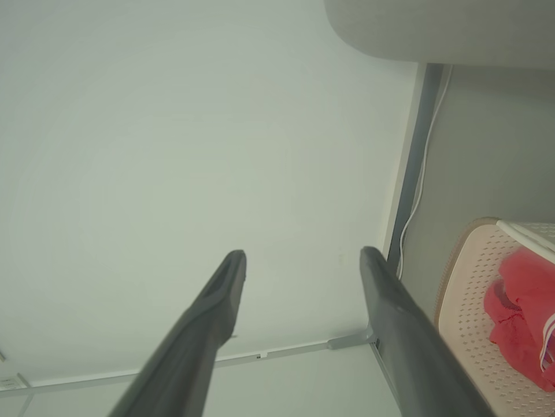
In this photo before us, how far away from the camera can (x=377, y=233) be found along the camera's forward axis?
861mm

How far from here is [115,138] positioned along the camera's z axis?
0.66m

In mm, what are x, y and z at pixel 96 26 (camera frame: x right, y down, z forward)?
(-336, -338, 570)

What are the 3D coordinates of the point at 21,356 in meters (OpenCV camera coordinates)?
(-0.779, 0.447, 0.861)

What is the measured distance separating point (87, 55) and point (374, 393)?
3.948 feet

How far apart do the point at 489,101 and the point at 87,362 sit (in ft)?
4.21

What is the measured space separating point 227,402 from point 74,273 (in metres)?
0.61

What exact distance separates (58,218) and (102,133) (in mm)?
241

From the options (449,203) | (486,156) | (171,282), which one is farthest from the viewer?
(171,282)

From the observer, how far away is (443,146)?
67.3 centimetres

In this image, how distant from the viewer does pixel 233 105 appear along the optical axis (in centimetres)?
66.4

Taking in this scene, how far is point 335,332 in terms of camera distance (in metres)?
1.01

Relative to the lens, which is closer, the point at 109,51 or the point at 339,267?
the point at 109,51

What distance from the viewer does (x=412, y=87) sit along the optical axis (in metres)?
0.71

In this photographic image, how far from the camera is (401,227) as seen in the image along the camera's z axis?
0.85 m

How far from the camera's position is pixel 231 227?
2.572ft

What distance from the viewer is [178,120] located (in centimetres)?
66.0

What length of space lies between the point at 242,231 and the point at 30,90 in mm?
523

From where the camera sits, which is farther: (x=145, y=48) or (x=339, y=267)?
(x=339, y=267)

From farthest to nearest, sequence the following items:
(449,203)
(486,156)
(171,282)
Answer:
(171,282)
(449,203)
(486,156)

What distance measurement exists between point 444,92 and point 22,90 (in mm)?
893

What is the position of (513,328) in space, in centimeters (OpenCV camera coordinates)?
(39.2, 19.8, 42.7)
